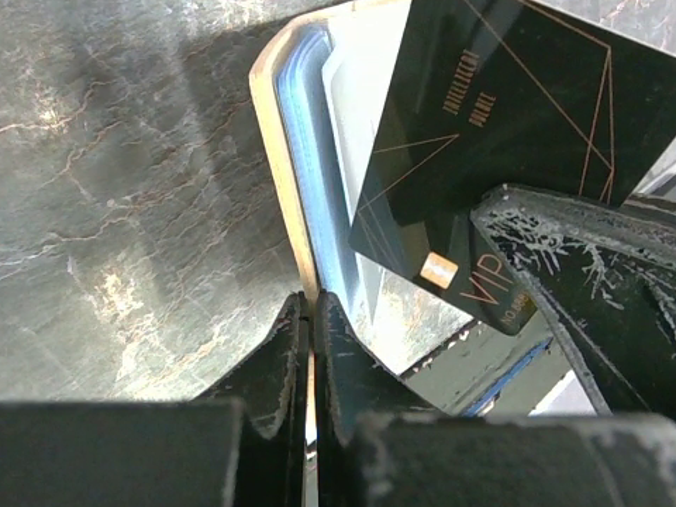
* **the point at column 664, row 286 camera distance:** 0.109 m
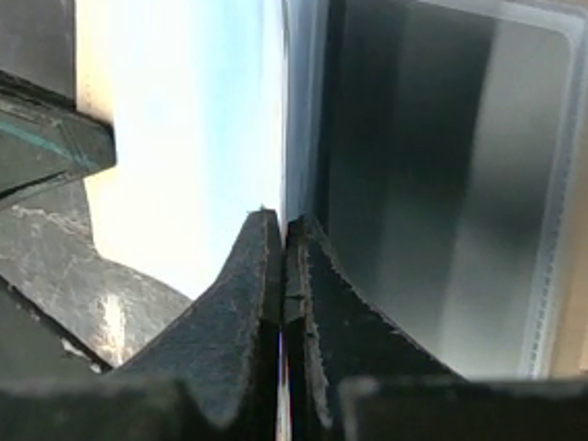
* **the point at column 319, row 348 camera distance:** 0.089 m
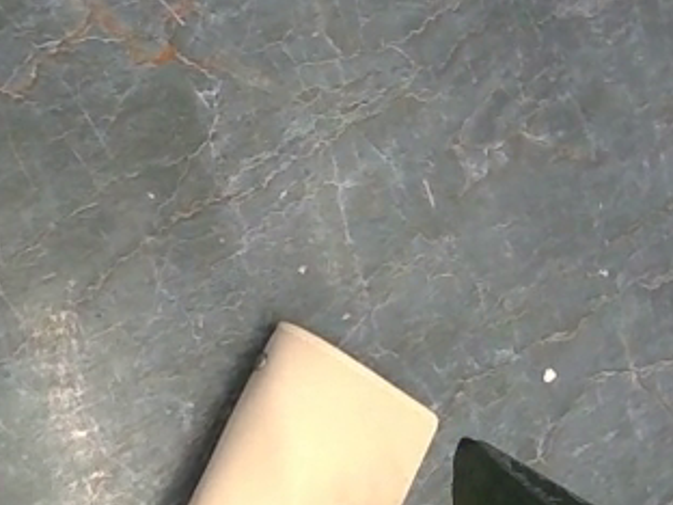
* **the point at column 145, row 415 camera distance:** 0.270 m
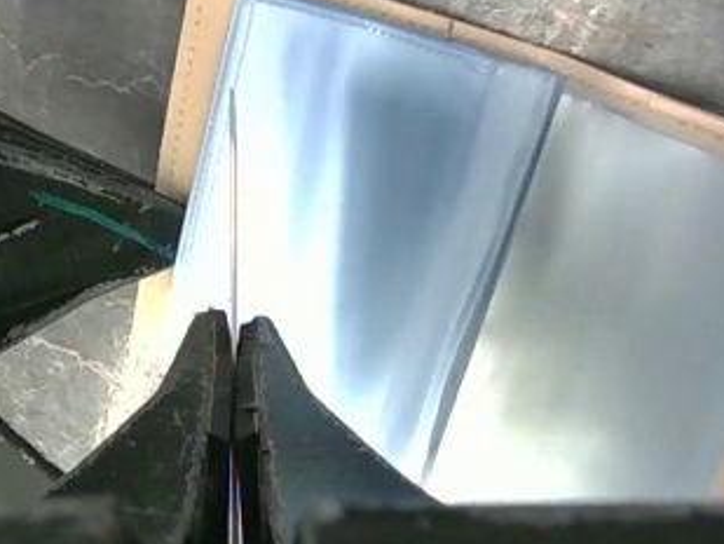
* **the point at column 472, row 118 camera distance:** 0.179 m
